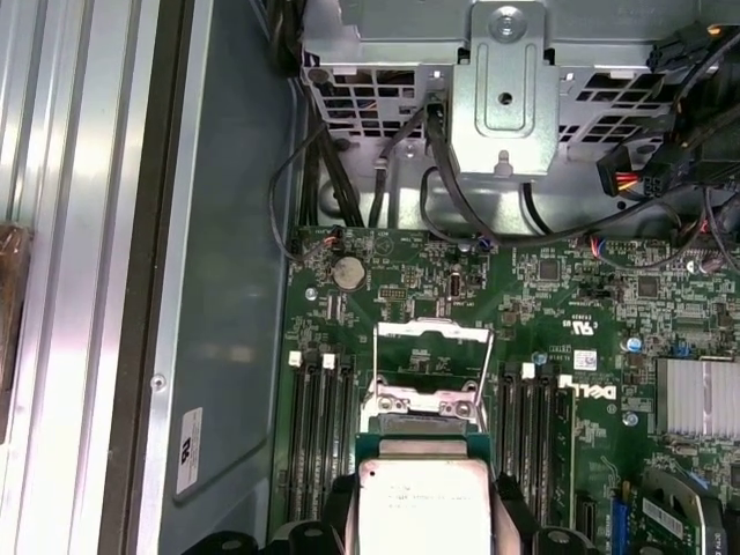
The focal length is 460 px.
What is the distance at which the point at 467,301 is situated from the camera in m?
0.249

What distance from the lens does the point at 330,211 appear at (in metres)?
0.269

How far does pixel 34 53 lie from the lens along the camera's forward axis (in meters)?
0.290

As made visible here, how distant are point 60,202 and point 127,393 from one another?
0.207 meters

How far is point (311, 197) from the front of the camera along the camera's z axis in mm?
263

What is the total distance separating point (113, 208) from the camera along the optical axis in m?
0.280

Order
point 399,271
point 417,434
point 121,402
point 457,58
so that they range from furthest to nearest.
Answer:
point 399,271
point 457,58
point 417,434
point 121,402

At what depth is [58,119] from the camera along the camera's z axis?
0.943ft

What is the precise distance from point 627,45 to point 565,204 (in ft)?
0.330

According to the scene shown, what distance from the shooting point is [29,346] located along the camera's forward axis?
0.272 meters

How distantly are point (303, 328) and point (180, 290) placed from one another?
122 mm

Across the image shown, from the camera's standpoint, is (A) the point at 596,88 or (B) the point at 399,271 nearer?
(A) the point at 596,88

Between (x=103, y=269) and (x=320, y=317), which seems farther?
(x=103, y=269)

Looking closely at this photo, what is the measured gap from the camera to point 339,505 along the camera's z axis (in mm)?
141

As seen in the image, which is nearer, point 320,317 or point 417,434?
point 417,434

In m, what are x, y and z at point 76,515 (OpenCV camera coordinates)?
(-0.170, 0.134, 0.264)

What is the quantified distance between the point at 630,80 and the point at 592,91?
1.5 cm

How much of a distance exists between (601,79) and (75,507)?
35.3cm

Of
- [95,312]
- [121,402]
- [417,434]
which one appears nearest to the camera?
[121,402]

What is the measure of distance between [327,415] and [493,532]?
124mm

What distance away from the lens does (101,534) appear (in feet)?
0.442

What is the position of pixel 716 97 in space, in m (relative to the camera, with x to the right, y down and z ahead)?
(0.139, -0.075, 0.181)

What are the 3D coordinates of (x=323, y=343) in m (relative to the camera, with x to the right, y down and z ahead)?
(-0.025, 0.033, 0.251)
